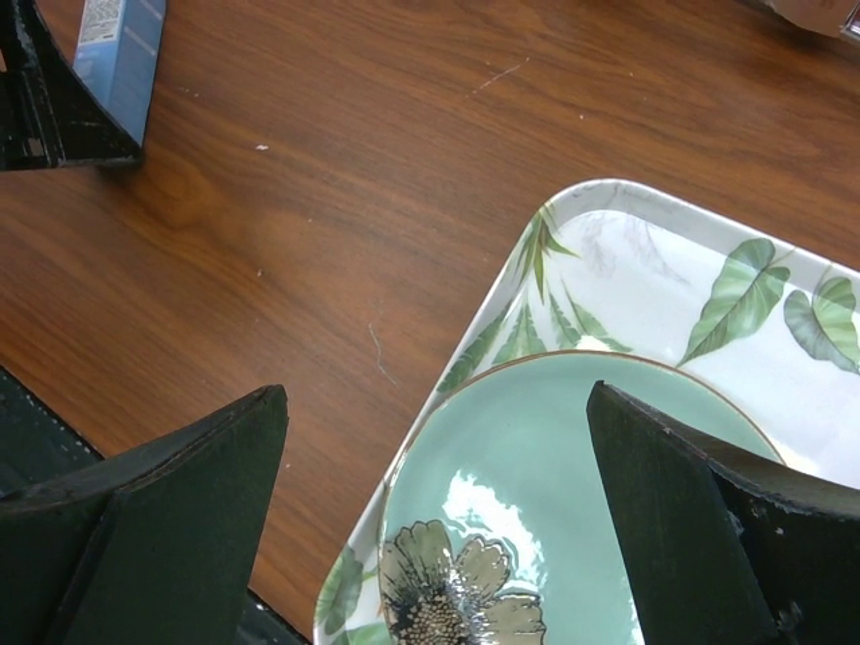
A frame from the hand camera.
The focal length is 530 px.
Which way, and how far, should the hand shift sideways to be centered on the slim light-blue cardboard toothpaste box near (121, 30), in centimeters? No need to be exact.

left 22 centimeters

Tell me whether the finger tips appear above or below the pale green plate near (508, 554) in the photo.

above

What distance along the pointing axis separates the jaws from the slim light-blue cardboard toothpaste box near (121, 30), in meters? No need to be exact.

0.31 meters

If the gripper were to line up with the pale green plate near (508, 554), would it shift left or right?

right

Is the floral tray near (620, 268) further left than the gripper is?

no

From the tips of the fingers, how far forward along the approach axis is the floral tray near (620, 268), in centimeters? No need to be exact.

12 centimeters

